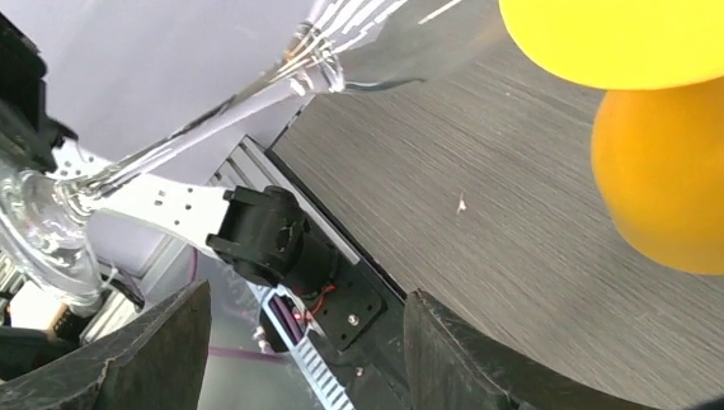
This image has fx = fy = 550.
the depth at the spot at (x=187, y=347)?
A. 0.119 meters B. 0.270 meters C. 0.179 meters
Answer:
A.
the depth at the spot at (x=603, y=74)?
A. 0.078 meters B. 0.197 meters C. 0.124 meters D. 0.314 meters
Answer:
C.
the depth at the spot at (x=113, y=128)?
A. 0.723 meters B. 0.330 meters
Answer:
A.
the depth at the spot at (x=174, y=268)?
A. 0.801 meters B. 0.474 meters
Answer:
A.
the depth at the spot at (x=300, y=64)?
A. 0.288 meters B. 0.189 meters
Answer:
B.
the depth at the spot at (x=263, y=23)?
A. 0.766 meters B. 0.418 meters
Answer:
A.
